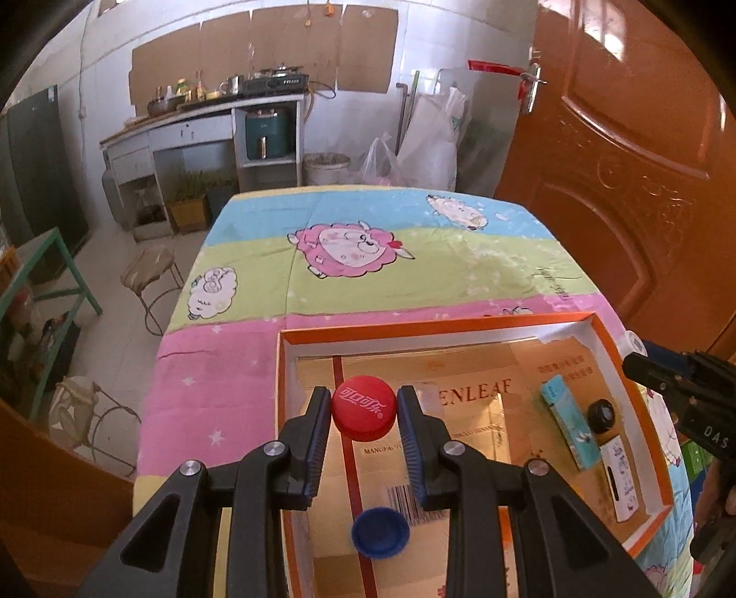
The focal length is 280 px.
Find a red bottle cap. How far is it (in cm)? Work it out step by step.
Pixel: (364, 410)
Edges: (364, 375), (364, 442)
Size in pixels = 442 - 375 = 67 px
Real size ≈ 3.0 cm
Distance from the camera = focal length * real size / size in pixels = 280 * 3.0 / 67 = 12.5 cm
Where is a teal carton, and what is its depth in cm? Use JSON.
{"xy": [571, 421], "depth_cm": 16.2}
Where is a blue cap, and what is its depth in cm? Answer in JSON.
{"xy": [380, 532], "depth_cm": 11.7}
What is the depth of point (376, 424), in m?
0.11
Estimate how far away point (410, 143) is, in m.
1.18
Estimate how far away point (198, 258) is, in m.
0.28
